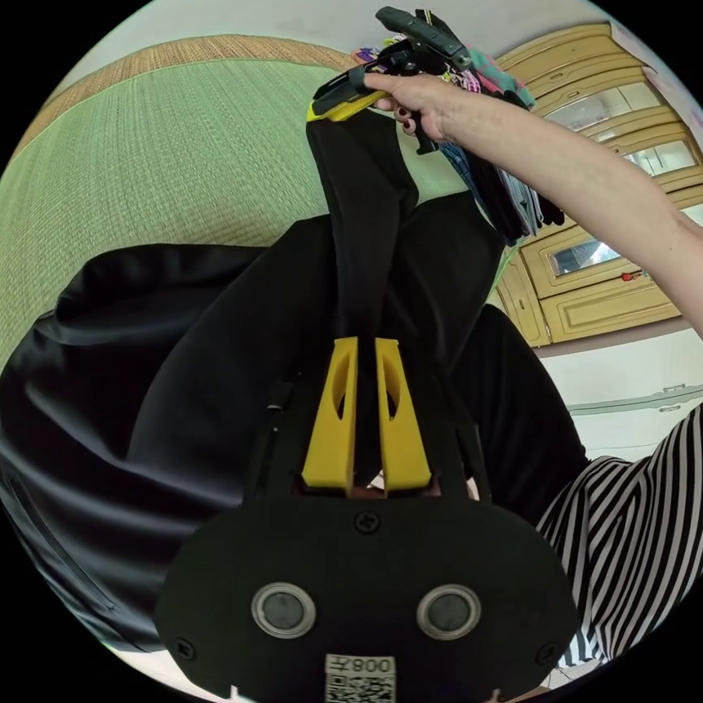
The range from the camera to pixel column 412, row 480 is 0.061 metres.
The range from the camera to pixel column 319, row 433 is 0.076 metres.
The range from the camera to pixel column 499, row 204 is 0.482 metres.
